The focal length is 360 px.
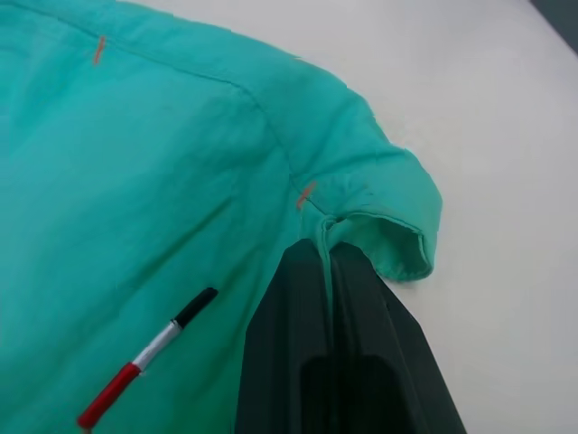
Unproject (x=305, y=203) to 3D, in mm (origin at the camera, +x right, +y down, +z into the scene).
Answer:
(4, -5, 107)

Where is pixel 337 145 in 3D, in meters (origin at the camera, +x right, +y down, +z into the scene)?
(0.015, -0.023, 0.113)

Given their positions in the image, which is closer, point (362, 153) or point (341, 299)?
point (341, 299)

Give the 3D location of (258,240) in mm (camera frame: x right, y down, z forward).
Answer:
(-9, 6, 103)

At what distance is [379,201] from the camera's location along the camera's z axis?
9.8 centimetres

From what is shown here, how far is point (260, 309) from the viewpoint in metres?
0.072

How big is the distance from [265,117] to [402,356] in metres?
0.081

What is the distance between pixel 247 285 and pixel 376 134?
0.063m

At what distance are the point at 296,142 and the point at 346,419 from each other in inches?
3.10

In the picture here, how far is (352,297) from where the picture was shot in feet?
0.220

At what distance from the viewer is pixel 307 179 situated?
0.111 metres

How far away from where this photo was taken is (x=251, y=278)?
9.6cm

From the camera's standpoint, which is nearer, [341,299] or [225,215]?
[341,299]

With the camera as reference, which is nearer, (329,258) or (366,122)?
(329,258)

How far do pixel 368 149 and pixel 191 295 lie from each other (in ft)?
0.221

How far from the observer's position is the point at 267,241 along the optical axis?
4.05 inches

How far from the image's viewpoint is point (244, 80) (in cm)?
11.5

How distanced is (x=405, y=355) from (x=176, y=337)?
0.053m

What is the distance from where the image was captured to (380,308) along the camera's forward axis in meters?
0.066

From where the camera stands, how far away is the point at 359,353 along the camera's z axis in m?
0.059

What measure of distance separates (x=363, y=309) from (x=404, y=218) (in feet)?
0.129
